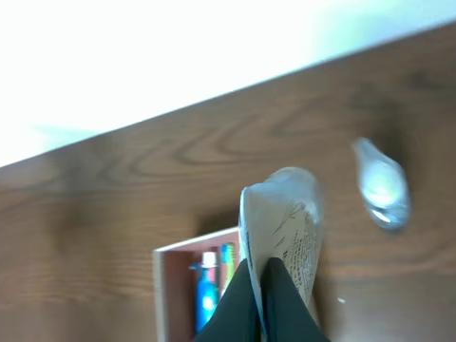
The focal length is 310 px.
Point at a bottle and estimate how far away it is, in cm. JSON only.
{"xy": [382, 180], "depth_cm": 27.7}
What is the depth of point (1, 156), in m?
0.76
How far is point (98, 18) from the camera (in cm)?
39.5
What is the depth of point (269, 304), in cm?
6.9
